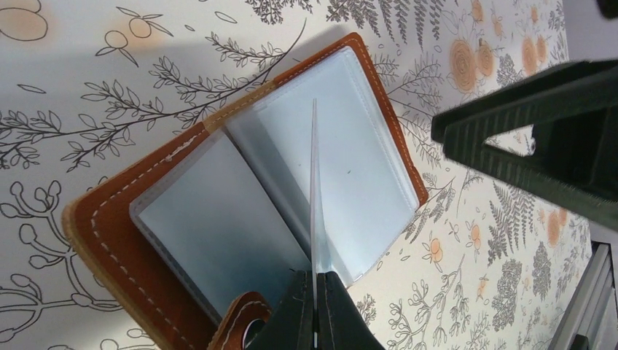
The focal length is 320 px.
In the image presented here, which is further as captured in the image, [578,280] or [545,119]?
[578,280]

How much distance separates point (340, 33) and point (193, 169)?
10.7cm

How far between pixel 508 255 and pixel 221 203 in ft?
0.925

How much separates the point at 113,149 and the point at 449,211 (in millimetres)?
206

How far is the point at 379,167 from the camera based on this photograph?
0.482 feet

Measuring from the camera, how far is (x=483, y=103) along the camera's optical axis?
0.528ft

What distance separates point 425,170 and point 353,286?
0.091m

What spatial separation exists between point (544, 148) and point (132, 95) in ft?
0.615

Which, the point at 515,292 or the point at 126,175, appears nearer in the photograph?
the point at 126,175

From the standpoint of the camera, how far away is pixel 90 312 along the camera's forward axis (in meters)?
0.095

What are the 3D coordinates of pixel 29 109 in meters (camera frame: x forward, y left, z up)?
(0.088, 0.079, 0.018)

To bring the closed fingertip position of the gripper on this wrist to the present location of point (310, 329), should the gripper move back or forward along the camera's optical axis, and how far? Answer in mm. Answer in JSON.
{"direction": "back", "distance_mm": 30}

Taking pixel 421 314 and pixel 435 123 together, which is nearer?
pixel 435 123

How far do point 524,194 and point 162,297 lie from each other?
33.6 centimetres

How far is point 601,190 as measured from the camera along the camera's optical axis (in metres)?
0.123

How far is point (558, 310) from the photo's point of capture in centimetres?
36.8

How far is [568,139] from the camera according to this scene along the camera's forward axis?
0.150 meters

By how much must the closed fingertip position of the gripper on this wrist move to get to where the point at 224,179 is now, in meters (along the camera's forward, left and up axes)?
(0.012, 0.031, 0.033)

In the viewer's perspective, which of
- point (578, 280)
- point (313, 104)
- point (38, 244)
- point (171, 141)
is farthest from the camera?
point (578, 280)

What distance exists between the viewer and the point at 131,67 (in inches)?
4.07

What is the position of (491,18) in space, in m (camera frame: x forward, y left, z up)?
(0.272, -0.158, 0.135)

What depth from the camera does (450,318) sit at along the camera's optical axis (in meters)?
0.222

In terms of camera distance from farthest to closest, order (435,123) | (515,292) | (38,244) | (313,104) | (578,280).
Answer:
1. (578,280)
2. (515,292)
3. (435,123)
4. (313,104)
5. (38,244)

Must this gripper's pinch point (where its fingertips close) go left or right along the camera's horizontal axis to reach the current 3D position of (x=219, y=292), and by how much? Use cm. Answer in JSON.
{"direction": "left", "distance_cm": 3.1}

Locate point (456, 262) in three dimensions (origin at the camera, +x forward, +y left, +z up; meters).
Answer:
(0.228, -0.106, -0.064)

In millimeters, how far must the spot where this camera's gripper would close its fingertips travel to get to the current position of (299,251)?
30

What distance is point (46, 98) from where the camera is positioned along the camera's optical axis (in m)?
0.090
